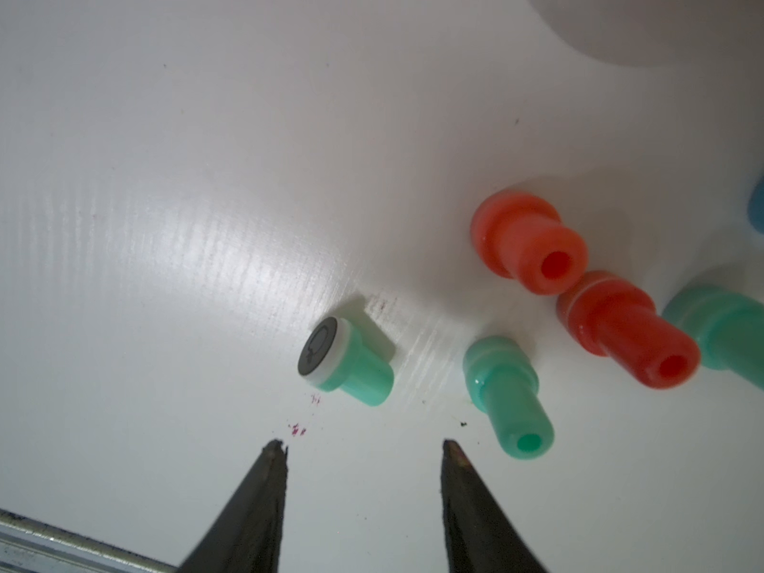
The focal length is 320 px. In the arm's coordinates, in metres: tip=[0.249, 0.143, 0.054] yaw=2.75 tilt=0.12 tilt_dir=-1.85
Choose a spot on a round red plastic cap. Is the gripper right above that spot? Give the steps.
Round red plastic cap: pixel (525, 245)
Spot straight below the gripper: (366, 391)
Gap right in the picture ≈ 0.044 m
Gap up in the picture ≈ 0.058 m
Picture right, in the arm's axes = (cos(yaw), sin(yaw)) = (cos(2.75), sin(2.75)) = (-0.924, 0.382)
Picture up, in the arm's axes = (-sin(yaw), cos(yaw)) = (-0.382, -0.924)
Move = gap right · picture right + gap up · picture up = 0.044 · (-0.924, 0.382) + 0.058 · (-0.382, -0.924) = (-0.063, -0.037) m
Target = tip + move = (0.249, 0.143) + (-0.063, -0.037) = (0.186, 0.106) m
Distance to move = √((-0.063)² + (-0.037)²) = 0.073 m
Lined up (within 0.02 m)? 0.073 ≥ 0.02, so no
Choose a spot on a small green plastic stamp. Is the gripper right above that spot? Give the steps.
Small green plastic stamp: pixel (503, 383)
Spot straight below the gripper: (366, 391)
Gap right in the picture ≈ 0.050 m
Gap up in the picture ≈ 0.008 m
Picture right, in the arm's axes = (cos(yaw), sin(yaw)) = (cos(2.75), sin(2.75)) = (-0.924, 0.382)
Picture up, in the arm's axes = (-sin(yaw), cos(yaw)) = (-0.382, -0.924)
Move = gap right · picture right + gap up · picture up = 0.050 · (-0.924, 0.382) + 0.008 · (-0.382, -0.924) = (-0.049, 0.012) m
Target = tip + move = (0.249, 0.143) + (-0.049, 0.012) = (0.200, 0.155) m
Distance to move = √((-0.049)² + 0.012²) = 0.050 m
Lined up (within 0.02 m)? 0.050 ≥ 0.02, so no
